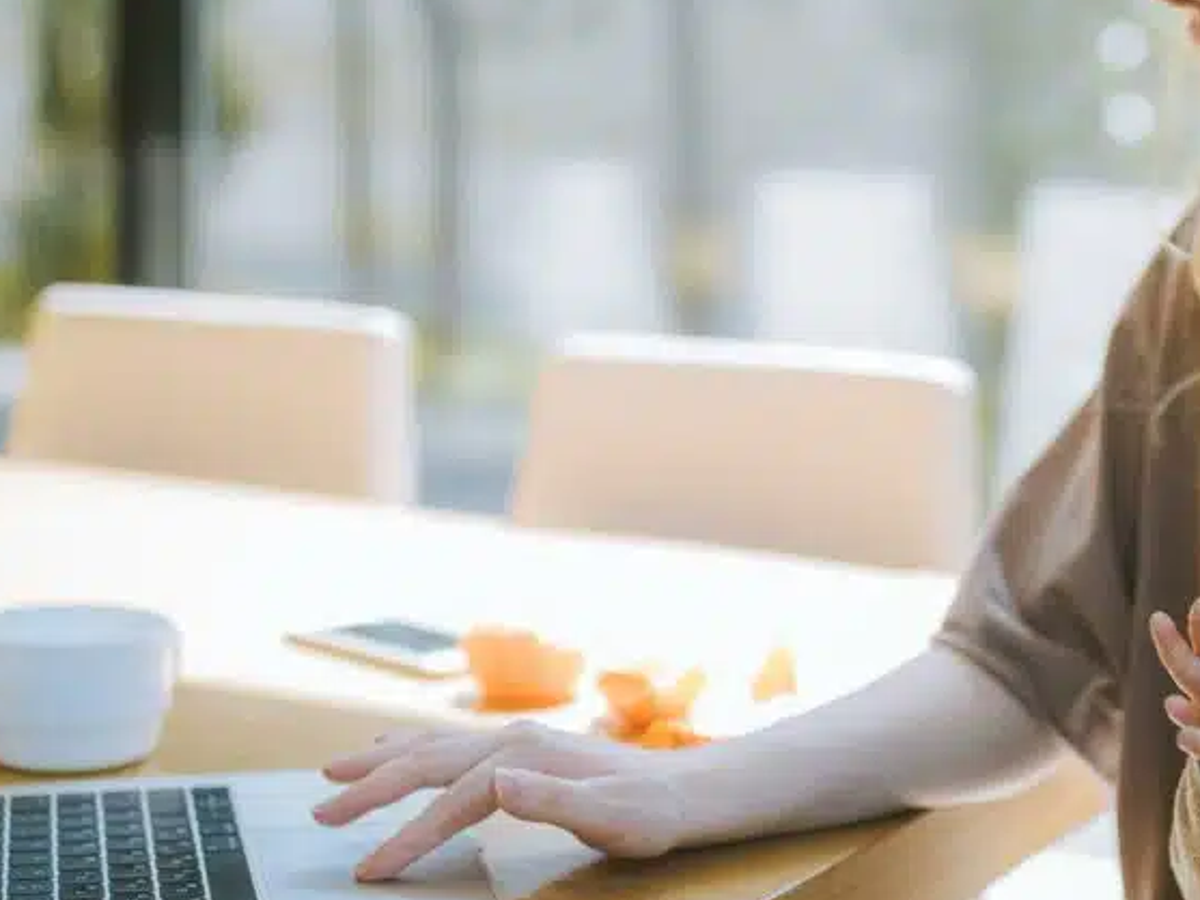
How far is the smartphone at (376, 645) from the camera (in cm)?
177.2
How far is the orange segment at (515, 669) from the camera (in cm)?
165.1
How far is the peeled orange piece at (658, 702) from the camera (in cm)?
159.1
